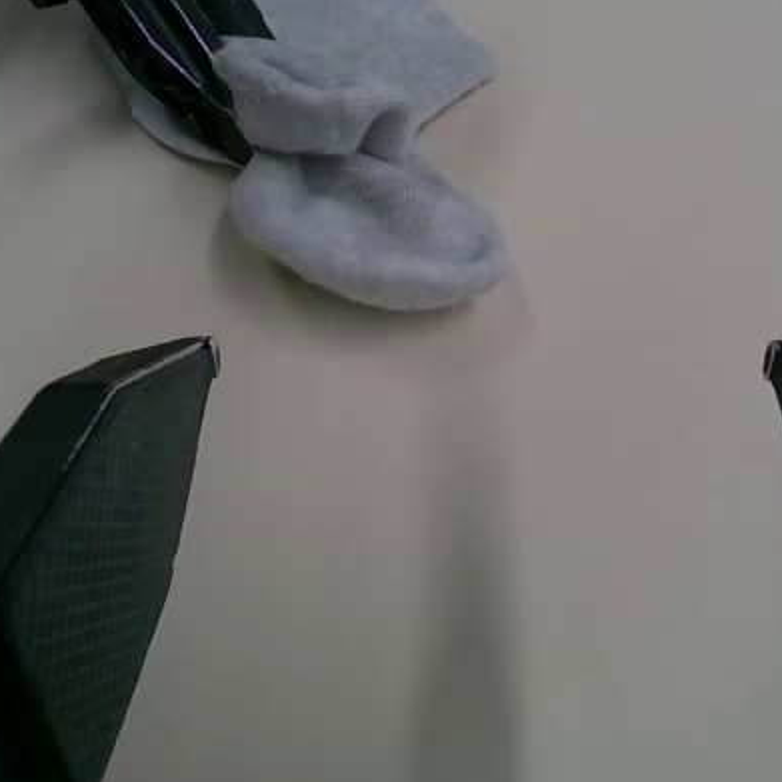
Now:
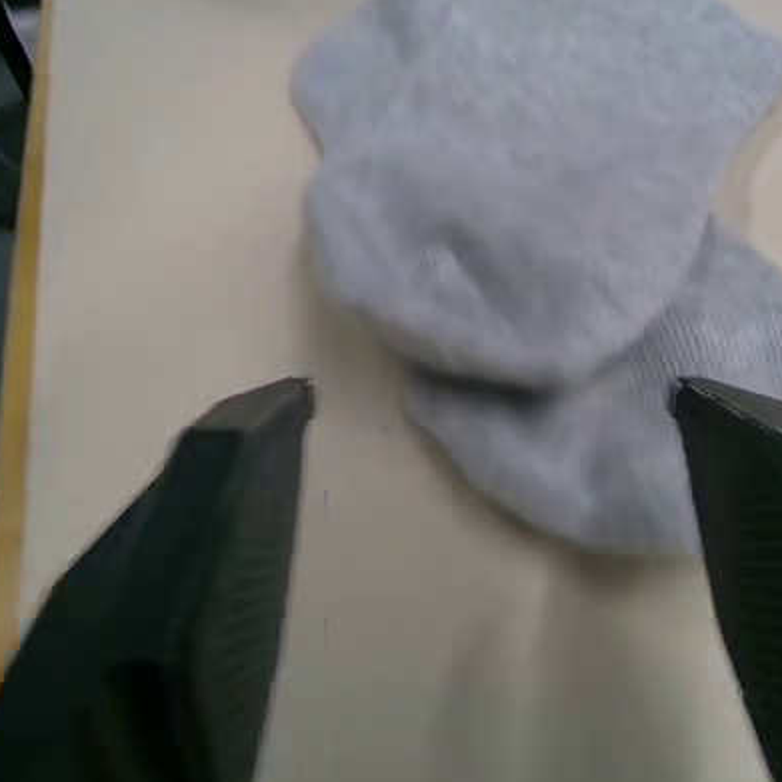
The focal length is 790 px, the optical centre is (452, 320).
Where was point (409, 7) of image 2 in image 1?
out of view
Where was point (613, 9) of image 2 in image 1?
[353, 5]
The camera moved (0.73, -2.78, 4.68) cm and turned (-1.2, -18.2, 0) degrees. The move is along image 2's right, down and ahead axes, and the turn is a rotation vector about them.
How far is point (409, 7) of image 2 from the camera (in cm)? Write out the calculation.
Same point in image 1: out of view, so can't triangulate
Estimated depth ~ 23.3 cm
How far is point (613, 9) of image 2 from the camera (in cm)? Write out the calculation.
Same point in image 1: (353, 5)
Lens distortion: small
Without the rotation = (353, 5) rotated by (1.2, 18.2, 0) degrees = (607, -18)
Disparity in y = -18 - 9 = -27 px
Pixels from centre = -18 - 320 = -338 px
Depth = (focal length * move down - pixels from centre * move ahead) / disparity = (790 * (-2.78) - (-338) * 4.68) / (-27) = (-2196.2 - (-1581.84)) / (-27) = -614.36 / (-27) = 22.8 cm
